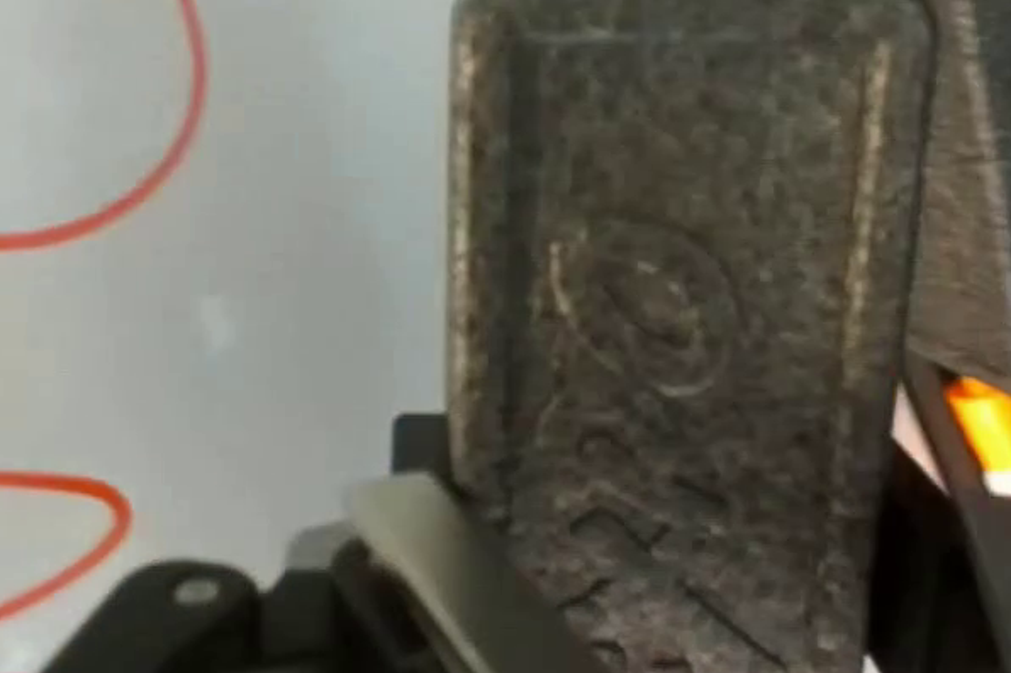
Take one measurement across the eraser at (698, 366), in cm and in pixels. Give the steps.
Actual span ≈ 4.9 cm
Opposite edges: (448, 362), (894, 370)
Span in the image = √((894 − 448)² + (370 − 362)²) = 446 px
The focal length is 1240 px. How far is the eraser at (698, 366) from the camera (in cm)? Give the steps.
Depth = focal length × actual span / span in the image = 1240 × 4.9 / 446 = 13.6 cm
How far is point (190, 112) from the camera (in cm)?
24.2
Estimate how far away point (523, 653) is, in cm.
9.9
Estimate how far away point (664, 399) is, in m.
0.137
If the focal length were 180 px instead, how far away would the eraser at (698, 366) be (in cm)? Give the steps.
Depth = focal length × actual span / span in the image = 180 × 4.9 / 446 = 2.0 cm
